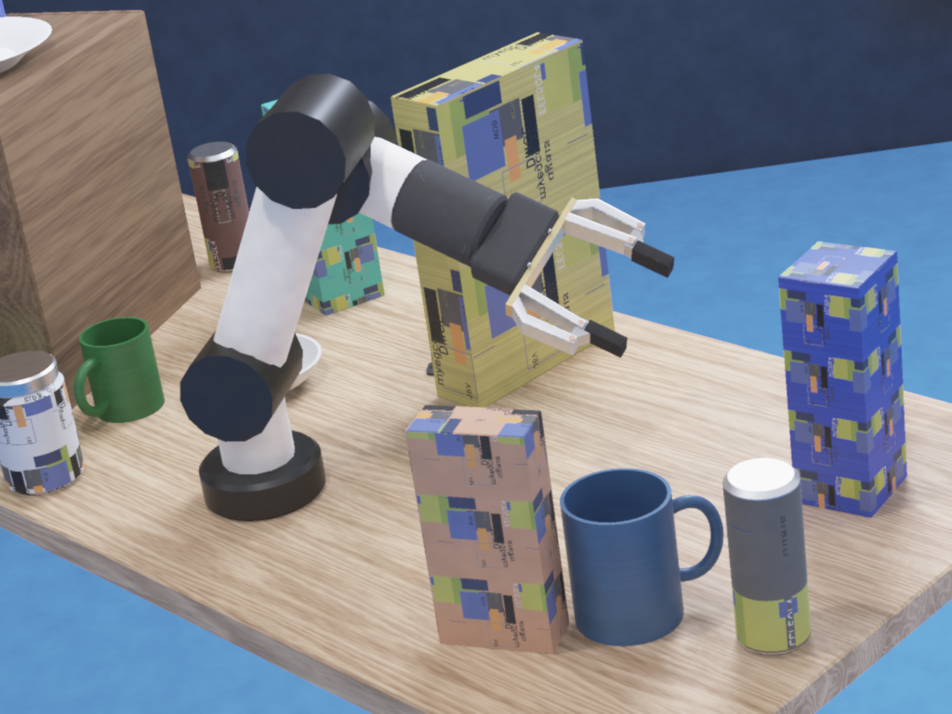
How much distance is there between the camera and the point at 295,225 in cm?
159.7

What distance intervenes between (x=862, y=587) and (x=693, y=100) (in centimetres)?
283.4

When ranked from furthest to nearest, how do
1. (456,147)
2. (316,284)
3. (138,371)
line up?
1. (316,284)
2. (138,371)
3. (456,147)

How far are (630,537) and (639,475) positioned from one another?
0.240 feet

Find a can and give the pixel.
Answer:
[767,556]

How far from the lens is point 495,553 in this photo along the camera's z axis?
1.451 meters

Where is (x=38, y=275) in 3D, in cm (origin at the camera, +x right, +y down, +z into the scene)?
(-40.5, -7.5, 188.9)

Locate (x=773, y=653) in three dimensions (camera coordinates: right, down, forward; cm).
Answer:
(20.9, 20.8, 143.2)

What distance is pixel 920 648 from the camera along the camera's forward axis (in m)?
2.688

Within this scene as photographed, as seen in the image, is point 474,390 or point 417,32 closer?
point 474,390

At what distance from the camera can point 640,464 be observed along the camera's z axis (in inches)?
67.34

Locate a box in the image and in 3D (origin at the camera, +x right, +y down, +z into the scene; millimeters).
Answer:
(489,527), at (10, 120, 1443)

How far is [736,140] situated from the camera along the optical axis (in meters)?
4.284

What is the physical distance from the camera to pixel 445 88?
5.731 feet

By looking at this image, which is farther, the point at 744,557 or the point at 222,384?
the point at 222,384

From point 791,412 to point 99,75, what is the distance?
0.789 m

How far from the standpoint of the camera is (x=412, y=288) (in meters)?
2.105

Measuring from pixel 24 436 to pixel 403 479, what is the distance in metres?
0.333

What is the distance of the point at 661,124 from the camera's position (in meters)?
4.262
